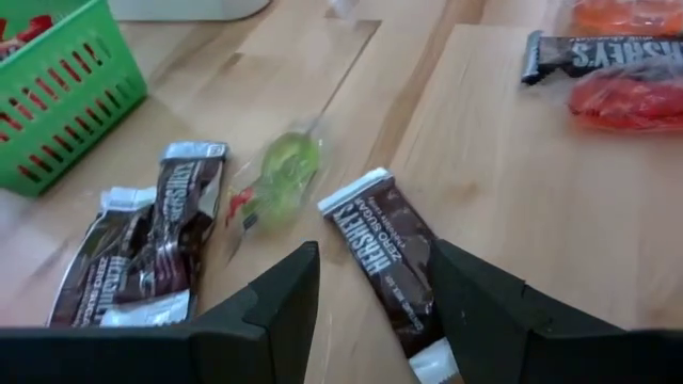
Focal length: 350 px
Direction to move the gripper sideways, toward the dark brown candy bar at [164, 267]: left.
The move from the chocolate bar at [387, 234] to the dark brown candy bar at [164, 267] in camera left/right, up/down and forward/back is 8 centimeters left, 1 centimeter down and 0 centimeters forward.
